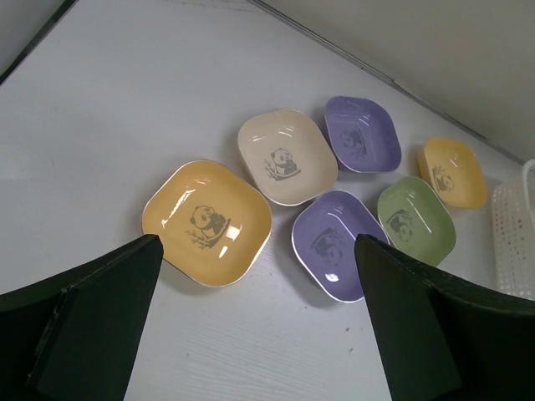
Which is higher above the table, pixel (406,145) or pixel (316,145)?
Pixel (316,145).
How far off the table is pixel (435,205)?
Roughly 0.025 metres.
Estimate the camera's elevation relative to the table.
Roughly 0.409 metres.
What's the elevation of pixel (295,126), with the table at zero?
Roughly 0.018 metres.
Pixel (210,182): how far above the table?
Roughly 0.018 metres.
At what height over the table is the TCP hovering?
Roughly 0.271 metres.
